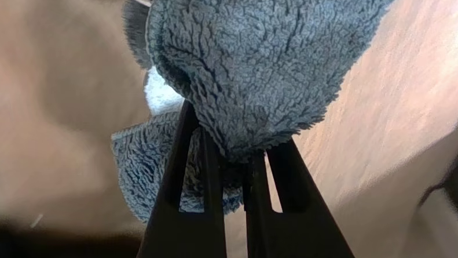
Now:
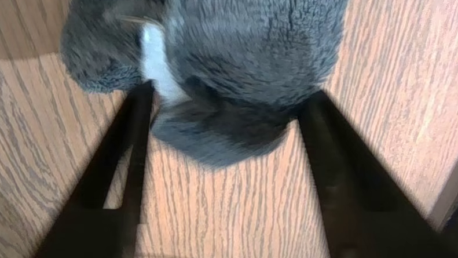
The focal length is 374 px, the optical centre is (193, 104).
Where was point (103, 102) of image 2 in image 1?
out of view
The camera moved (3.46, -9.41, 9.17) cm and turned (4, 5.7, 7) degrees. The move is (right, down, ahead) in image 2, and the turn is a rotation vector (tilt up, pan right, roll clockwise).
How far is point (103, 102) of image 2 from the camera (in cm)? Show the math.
Match in image 1: out of view, so can't triangulate
Depth ≈ 21.6 cm
